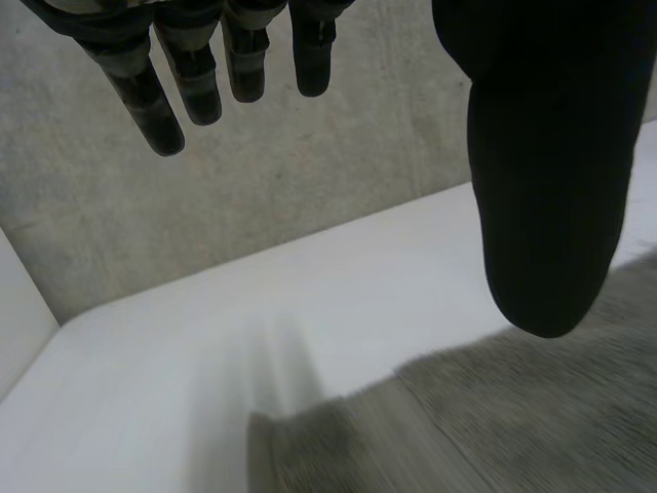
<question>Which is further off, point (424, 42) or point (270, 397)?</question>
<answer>Point (424, 42).</answer>
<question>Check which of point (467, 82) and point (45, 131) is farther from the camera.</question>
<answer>Point (467, 82).</answer>
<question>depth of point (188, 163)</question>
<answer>552 millimeters.</answer>
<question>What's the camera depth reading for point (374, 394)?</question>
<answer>272 millimeters.</answer>
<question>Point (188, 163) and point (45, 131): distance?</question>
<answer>173 millimeters.</answer>
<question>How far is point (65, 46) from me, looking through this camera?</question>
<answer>479 millimeters.</answer>
